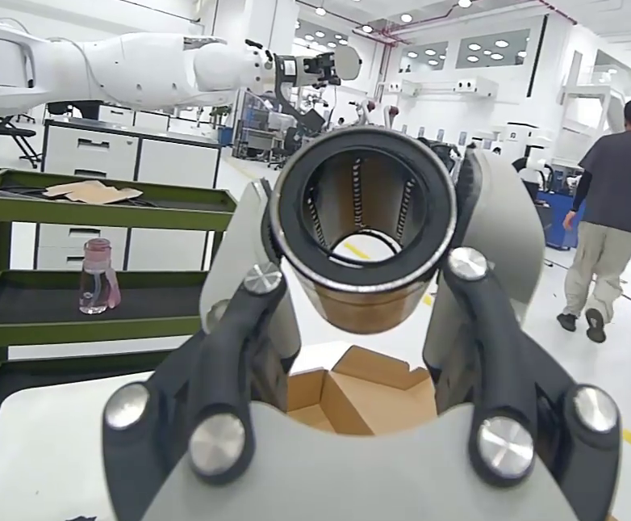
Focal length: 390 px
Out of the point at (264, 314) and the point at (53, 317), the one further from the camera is the point at (53, 317).
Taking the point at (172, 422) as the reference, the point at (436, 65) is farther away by 520.7 centimetres.
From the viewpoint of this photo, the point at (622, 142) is 182.8 centimetres away.
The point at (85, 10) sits 595.7 centimetres from the camera.
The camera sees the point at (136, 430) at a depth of 7.6 centimetres.
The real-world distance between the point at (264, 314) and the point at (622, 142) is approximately 254.4 centimetres.
